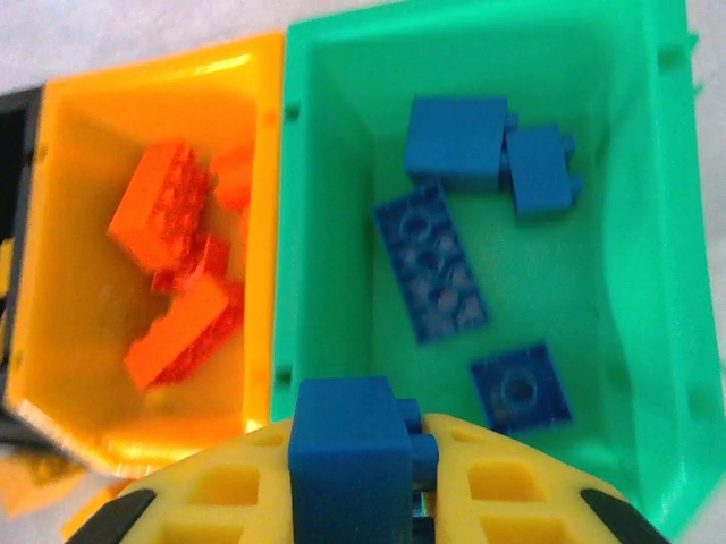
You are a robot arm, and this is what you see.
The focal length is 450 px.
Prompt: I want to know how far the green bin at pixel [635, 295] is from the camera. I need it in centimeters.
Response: about 13.3 centimeters

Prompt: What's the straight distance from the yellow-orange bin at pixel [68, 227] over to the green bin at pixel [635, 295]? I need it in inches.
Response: about 8.8 inches

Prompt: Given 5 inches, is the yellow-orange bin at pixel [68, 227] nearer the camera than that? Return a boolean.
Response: false

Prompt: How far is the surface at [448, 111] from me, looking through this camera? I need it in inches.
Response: about 7.1 inches

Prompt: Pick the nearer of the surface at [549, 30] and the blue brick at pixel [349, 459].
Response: the blue brick at pixel [349, 459]

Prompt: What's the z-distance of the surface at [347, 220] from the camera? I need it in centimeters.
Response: about 18.1 centimeters

